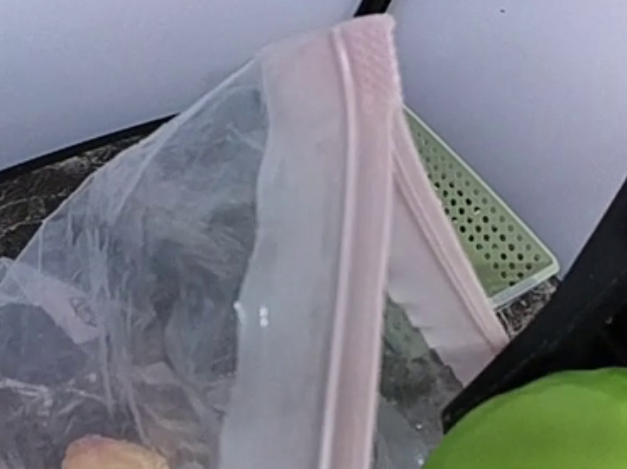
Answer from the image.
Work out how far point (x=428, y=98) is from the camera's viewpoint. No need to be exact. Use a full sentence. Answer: In camera coordinates, point (x=428, y=98) has a depth of 0.84 m.
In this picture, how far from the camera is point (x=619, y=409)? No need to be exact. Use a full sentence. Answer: In this image, the depth of point (x=619, y=409) is roughly 0.08 m.
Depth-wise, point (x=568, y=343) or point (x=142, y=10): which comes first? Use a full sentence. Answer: For point (x=568, y=343) versus point (x=142, y=10), closer to the camera is point (x=568, y=343).
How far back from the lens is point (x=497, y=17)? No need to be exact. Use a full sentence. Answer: The range from the camera to point (x=497, y=17) is 0.73 m.
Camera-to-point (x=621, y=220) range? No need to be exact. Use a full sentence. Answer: Point (x=621, y=220) lies at roughly 0.12 m from the camera.
